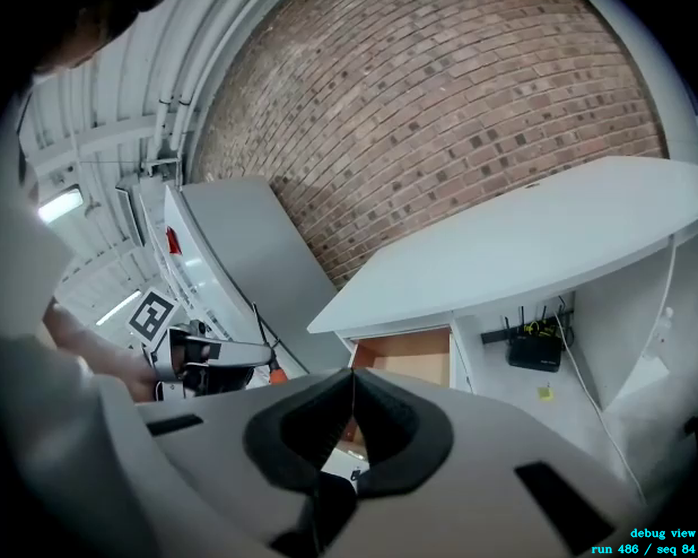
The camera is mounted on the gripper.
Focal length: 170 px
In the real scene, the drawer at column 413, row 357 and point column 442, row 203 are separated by 25 inches, point to point.
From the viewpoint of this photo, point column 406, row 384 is 3 inches away.
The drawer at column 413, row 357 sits 18 inches from the camera.
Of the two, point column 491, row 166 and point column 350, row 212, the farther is point column 350, row 212.
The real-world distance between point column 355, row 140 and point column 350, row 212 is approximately 14 inches.
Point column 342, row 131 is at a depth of 27 inches.
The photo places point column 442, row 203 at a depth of 26 inches.
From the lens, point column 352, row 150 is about 28 inches away.
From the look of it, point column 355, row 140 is 27 inches from the camera.
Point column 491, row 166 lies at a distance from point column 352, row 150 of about 24 inches.
